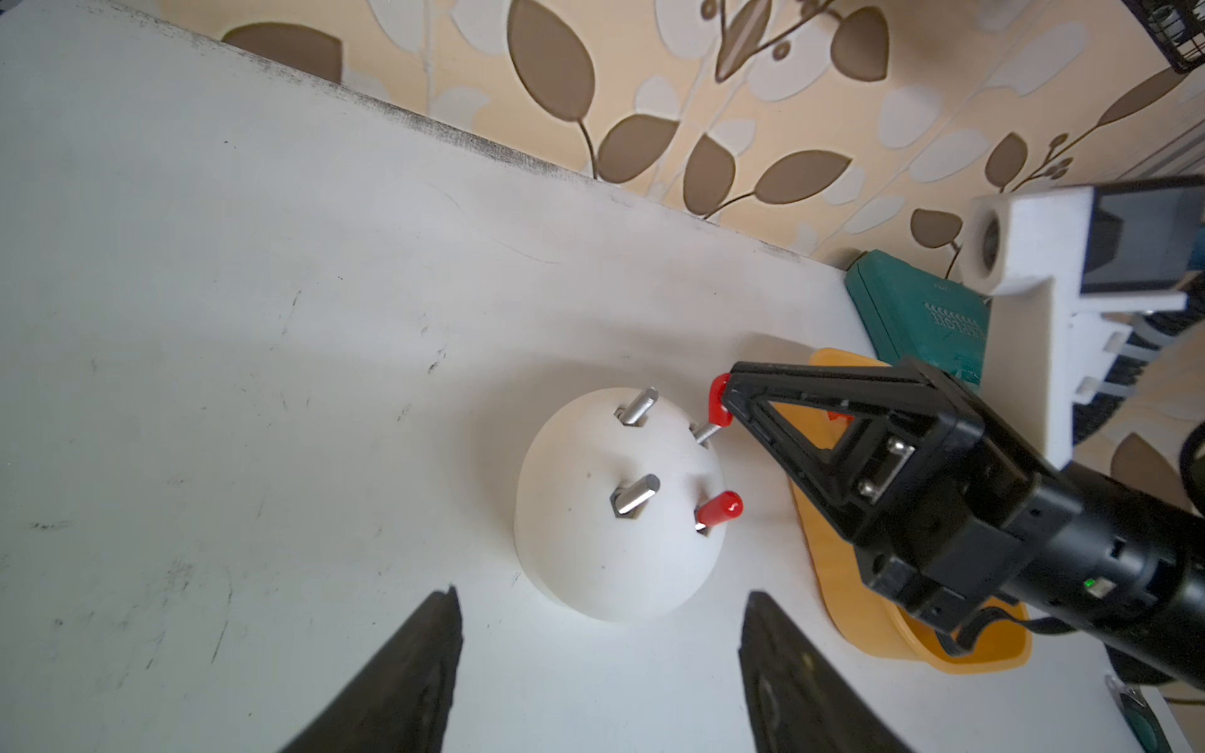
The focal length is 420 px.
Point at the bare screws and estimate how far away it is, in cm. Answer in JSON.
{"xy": [634, 501], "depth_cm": 18.1}
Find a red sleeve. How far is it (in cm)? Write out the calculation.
Position in the image: (716, 407)
Opposite edges: (721, 375), (721, 427)
Apparent span = 427 - 375 = 52 px
Actual span ≈ 2.4 cm
Distance = focal length * actual span / apparent span = 420 * 2.4 / 52 = 19.4 cm
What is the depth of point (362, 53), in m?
0.40
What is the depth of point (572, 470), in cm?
19.7
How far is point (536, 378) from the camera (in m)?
0.33
